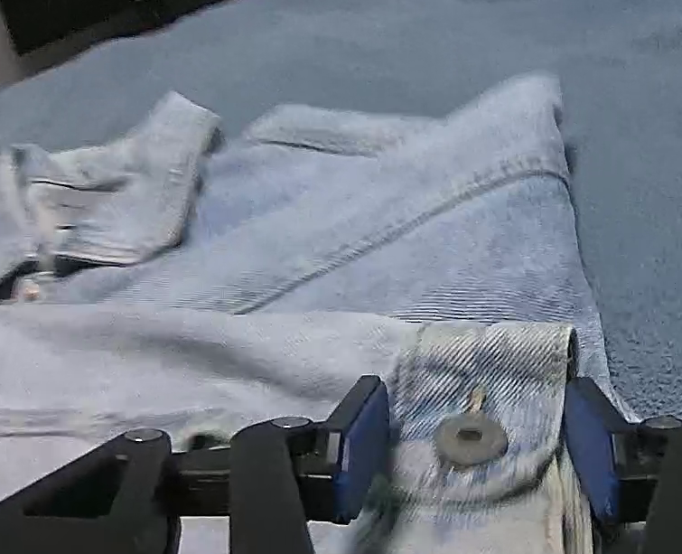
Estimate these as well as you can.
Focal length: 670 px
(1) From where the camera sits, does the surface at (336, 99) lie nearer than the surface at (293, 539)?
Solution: No
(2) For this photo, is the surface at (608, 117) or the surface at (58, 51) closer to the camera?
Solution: The surface at (608, 117)
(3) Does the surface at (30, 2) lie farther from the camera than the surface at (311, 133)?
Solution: Yes
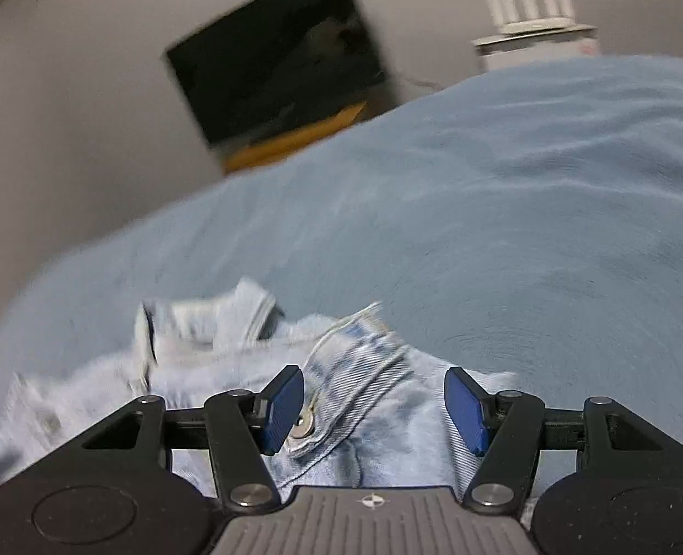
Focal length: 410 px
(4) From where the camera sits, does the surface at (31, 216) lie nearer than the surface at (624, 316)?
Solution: No
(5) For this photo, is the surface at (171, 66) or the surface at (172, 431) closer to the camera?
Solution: The surface at (172, 431)
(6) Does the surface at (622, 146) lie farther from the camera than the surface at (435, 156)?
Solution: No
